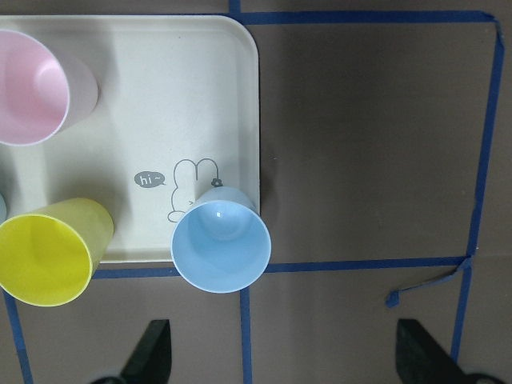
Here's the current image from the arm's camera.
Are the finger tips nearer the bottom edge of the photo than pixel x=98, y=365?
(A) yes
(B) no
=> (B) no
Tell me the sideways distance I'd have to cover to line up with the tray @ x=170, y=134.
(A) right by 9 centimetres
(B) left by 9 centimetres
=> (B) left by 9 centimetres
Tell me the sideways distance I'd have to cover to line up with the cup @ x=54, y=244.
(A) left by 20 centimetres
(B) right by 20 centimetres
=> (A) left by 20 centimetres
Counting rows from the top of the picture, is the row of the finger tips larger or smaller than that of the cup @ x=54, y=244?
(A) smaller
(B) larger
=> (B) larger
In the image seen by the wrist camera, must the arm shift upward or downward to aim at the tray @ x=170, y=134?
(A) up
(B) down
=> (A) up
